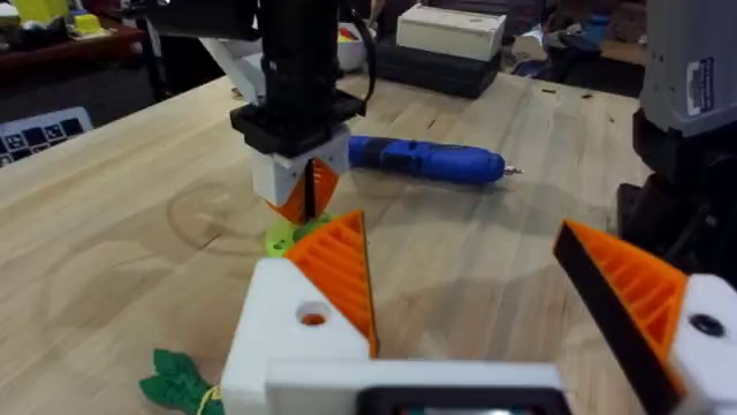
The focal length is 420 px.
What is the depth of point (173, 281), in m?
0.383
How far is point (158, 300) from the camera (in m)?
0.365
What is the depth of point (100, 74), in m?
3.293
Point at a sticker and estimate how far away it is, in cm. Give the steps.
Pixel: (699, 69)
Opposite edges: (700, 60), (700, 113)
Size in the image = 113 − 60 = 53 px
True size ≈ 4.1 cm
Distance = focal length × true size / size in the image = 420 × 4.1 / 53 = 32.5 cm
